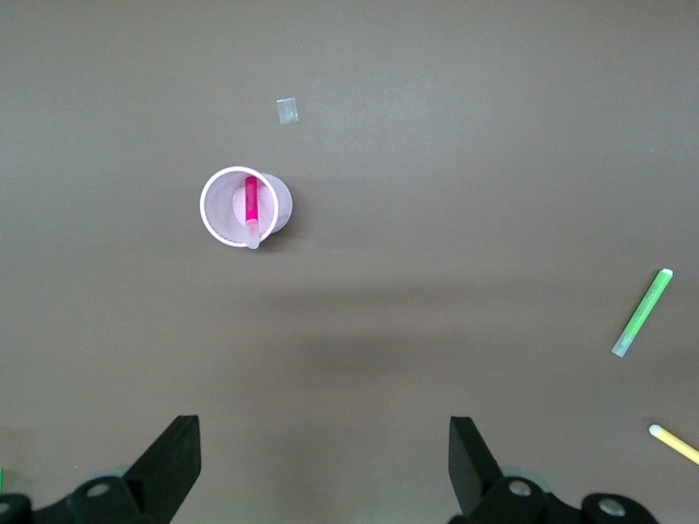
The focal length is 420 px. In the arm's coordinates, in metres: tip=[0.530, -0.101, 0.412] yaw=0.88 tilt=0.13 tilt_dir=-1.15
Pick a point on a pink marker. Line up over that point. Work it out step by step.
Pink marker: pixel (251, 210)
Spot straight below the gripper: (362, 250)
Offset right in the picture: about -0.130 m
Offset up in the picture: about 0.061 m
Picture right, in the arm's axes = (cos(yaw), sin(yaw)) = (cos(0.88), sin(0.88)) = (0.637, 0.771)
Picture up, in the arm's axes = (-sin(yaw), cos(yaw)) = (-0.771, 0.637)
Move = offset right * picture right + offset up * picture up = -0.130 * (0.637, 0.771) + 0.061 * (-0.771, 0.637) = (-0.130, -0.061) m
Target = tip + move = (0.530, -0.101) + (-0.130, -0.061) = (0.400, -0.162) m
Length of the move = sqrt((-0.130)^2 + (-0.061)^2) = 0.144 m
Already lined up (within 0.02 m)? 0.144 >= 0.02, so no
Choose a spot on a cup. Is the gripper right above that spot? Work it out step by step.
Cup: pixel (222, 202)
Spot straight below the gripper: (362, 250)
Offset right in the picture: about -0.175 m
Offset up in the picture: about 0.069 m
Picture right, in the arm's axes = (cos(yaw), sin(yaw)) = (cos(0.88), sin(0.88)) = (0.637, 0.771)
Picture up, in the arm's axes = (-sin(yaw), cos(yaw)) = (-0.771, 0.637)
Move = offset right * picture right + offset up * picture up = -0.175 * (0.637, 0.771) + 0.069 * (-0.771, 0.637) = (-0.165, -0.091) m
Target = tip + move = (0.530, -0.101) + (-0.165, -0.091) = (0.365, -0.192) m
Length of the move = sqrt((-0.165)^2 + (-0.091)^2) = 0.188 m
Lined up (within 0.02 m)? 0.188 >= 0.02, so no
